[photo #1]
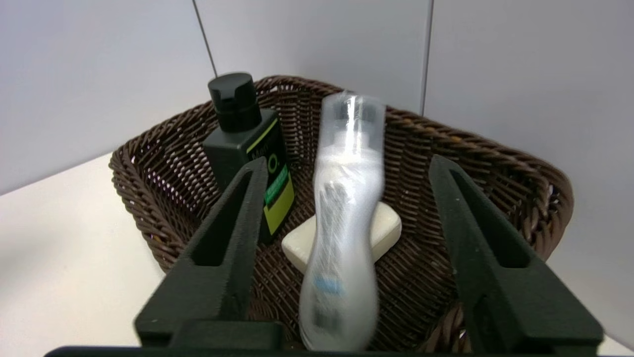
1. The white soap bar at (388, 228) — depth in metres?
From the lens, the white soap bar at (388, 228) is about 0.259 m away.
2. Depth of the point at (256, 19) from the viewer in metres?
From where the picture was taken, the point at (256, 19) is about 0.384 m away.
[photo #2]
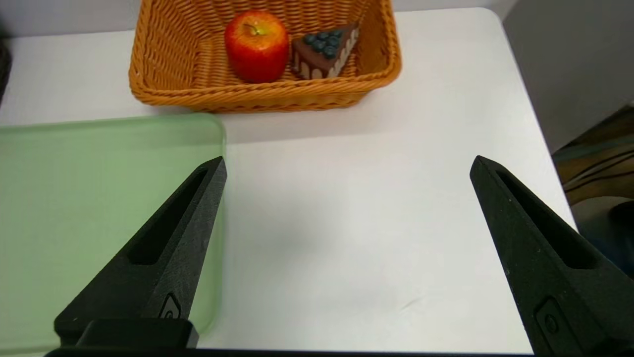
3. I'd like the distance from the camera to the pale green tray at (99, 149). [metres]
The distance between the camera and the pale green tray at (99, 149) comes out to 0.407 m.
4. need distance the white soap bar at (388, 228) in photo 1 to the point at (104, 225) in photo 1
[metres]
The straight-line distance between the white soap bar at (388, 228) in photo 1 and the point at (104, 225) in photo 1 is 0.310 m.
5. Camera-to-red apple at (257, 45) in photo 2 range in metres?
Seen from the camera, the red apple at (257, 45) in photo 2 lies at a depth of 0.366 m.
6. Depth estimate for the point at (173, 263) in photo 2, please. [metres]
The camera sees the point at (173, 263) in photo 2 at a depth of 0.075 m.
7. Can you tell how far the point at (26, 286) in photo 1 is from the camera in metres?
From where the picture was taken, the point at (26, 286) in photo 1 is about 0.297 m away.
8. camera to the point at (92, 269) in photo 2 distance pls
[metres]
By my estimate, the point at (92, 269) in photo 2 is 0.352 m from the camera.
